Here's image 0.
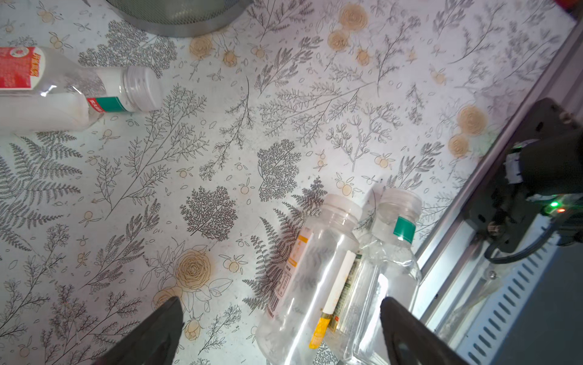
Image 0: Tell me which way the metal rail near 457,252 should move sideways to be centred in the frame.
left

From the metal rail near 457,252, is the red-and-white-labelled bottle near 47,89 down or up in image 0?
up

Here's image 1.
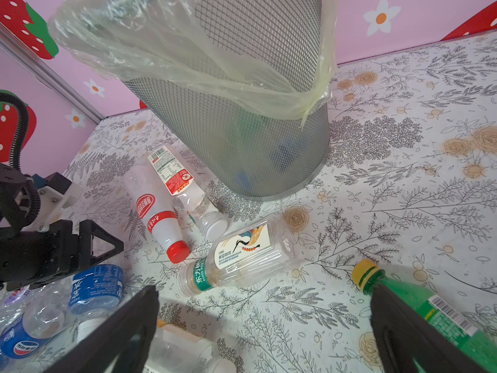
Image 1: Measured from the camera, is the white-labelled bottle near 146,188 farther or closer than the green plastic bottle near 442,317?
farther

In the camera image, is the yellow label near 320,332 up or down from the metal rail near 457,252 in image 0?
down

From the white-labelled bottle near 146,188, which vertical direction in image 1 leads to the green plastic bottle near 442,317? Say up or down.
down

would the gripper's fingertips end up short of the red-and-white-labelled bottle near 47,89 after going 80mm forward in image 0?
yes

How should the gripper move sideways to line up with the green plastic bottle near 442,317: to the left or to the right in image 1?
right

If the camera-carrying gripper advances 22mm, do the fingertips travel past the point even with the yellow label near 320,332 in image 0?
no

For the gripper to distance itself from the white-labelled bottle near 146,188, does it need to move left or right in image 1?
right

